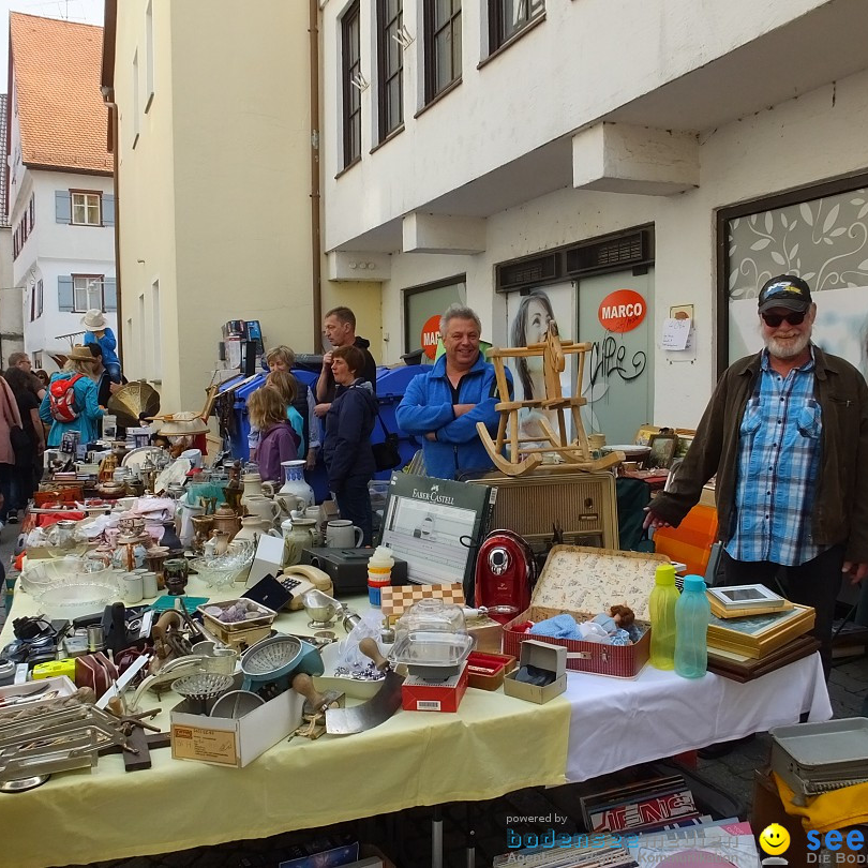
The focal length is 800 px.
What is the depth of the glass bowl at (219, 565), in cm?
312.3
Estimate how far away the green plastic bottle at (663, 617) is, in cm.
215.2
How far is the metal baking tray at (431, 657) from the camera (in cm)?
204.7
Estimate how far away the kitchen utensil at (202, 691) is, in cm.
190.4
